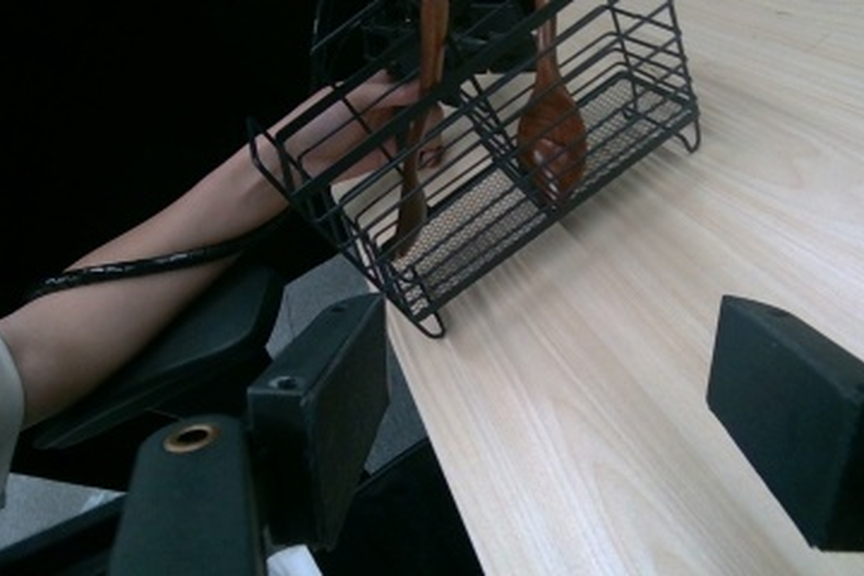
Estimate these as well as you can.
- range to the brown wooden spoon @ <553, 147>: 11 inches.
